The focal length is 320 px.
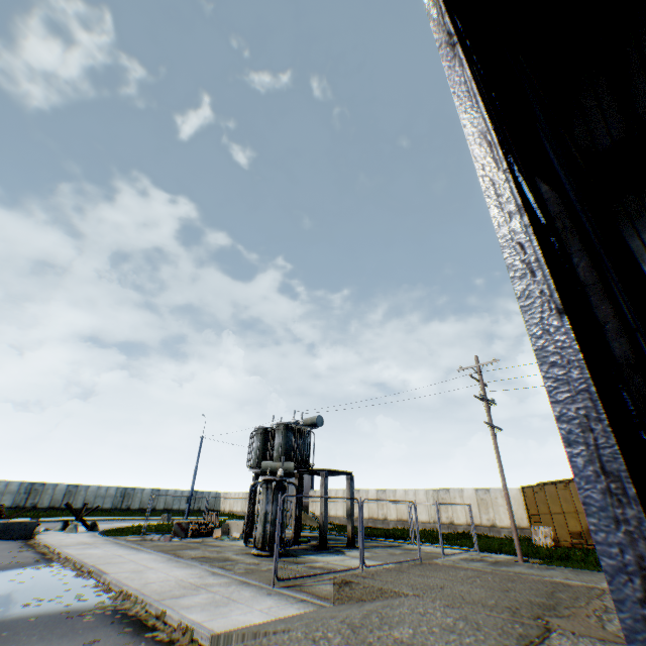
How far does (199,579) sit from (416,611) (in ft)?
22.3

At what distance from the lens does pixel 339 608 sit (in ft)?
19.9

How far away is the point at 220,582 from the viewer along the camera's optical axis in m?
8.76

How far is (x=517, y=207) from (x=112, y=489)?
5996 cm

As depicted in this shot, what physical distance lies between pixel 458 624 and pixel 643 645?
4524 mm

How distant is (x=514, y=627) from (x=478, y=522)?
29084 mm

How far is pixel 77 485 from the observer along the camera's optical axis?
44.1m

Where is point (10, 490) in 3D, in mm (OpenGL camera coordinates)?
(-38325, -20494, -39625)

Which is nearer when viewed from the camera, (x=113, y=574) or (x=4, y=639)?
(x=4, y=639)

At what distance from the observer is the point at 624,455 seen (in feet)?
7.24

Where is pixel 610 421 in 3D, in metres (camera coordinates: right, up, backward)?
(2.06, -0.71, -2.32)

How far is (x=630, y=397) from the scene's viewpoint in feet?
21.1

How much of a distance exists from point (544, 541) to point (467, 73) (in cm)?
2569

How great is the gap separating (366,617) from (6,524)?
75.4 ft

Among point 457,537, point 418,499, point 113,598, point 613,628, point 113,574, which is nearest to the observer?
point 613,628

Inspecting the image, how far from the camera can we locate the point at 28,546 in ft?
50.1

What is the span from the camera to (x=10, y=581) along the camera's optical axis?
9023 millimetres

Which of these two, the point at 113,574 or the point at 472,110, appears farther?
the point at 113,574

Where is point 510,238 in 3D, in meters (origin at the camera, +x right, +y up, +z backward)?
(1.35, 0.61, -2.34)

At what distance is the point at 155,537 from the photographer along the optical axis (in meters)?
18.6

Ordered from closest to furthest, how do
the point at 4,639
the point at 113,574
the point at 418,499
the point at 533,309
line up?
the point at 533,309 → the point at 4,639 → the point at 113,574 → the point at 418,499

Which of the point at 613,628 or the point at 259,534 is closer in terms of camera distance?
the point at 613,628

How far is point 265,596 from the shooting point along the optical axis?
7668 millimetres
